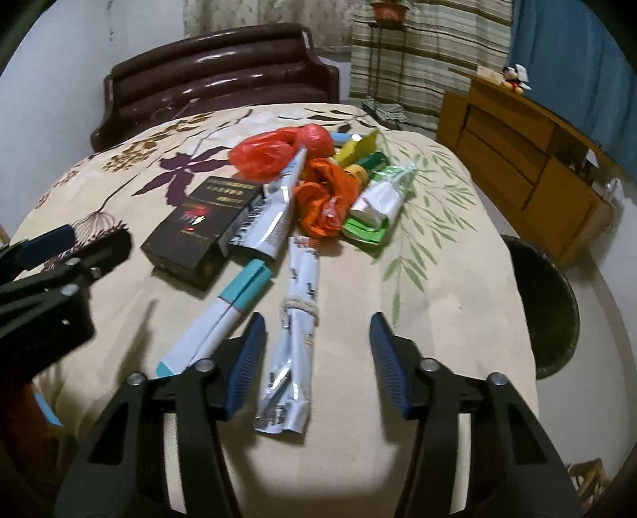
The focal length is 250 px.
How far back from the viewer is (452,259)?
153mm

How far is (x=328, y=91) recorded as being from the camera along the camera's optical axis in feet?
5.092

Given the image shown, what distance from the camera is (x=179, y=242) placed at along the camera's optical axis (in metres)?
0.137

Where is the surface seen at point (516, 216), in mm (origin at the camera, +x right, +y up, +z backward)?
(1086, 224, -1012)

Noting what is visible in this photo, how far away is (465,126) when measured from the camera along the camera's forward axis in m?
1.248

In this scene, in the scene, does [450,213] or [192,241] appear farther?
[450,213]

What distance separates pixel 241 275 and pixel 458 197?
0.641 ft

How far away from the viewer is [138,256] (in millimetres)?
158

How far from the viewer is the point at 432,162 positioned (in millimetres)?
243

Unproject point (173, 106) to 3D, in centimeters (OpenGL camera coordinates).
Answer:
(-114.8, 119.9, -142.4)

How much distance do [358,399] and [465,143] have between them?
1.754 m

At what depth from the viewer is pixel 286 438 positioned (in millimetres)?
86

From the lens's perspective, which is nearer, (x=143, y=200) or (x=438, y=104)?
(x=143, y=200)

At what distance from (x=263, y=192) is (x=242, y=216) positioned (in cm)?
2.9

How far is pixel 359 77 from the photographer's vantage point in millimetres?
1810

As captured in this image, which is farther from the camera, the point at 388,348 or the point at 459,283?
the point at 459,283

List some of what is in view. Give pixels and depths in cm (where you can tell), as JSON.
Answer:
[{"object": "tied silver wrapper", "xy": [294, 330], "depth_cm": 11.3}, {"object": "orange wrapper", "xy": [327, 199], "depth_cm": 15.9}, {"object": "dark box", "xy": [198, 231], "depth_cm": 14.4}, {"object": "red plastic bag", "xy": [275, 151], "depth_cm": 19.8}, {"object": "dark round bin", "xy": [546, 302]}, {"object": "silver tube", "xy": [275, 210], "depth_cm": 15.3}]

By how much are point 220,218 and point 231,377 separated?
0.111 m
